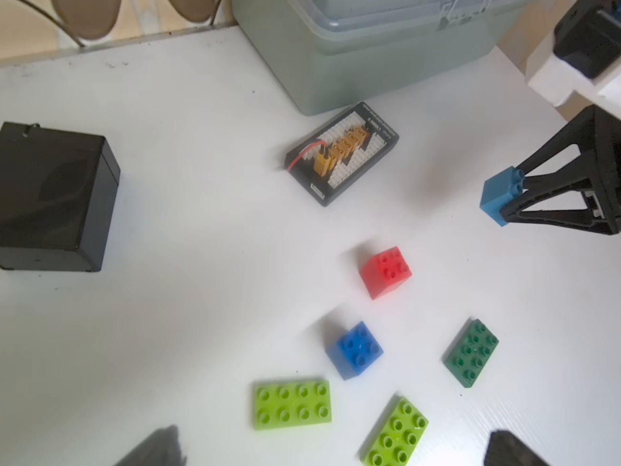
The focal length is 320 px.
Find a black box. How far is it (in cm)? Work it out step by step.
Position in the image: (37, 195)
Edge pixels: (28, 270), (55, 129)
Apparent size = √((55 - 28)² + (270 - 129)²) = 144 px
Real size ≈ 10.5 cm
Distance = focal length · real size / apparent size = 320 · 10.5 / 144 = 23.3 cm
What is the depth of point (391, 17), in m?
0.319
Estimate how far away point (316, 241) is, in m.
0.333
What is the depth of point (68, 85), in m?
0.325
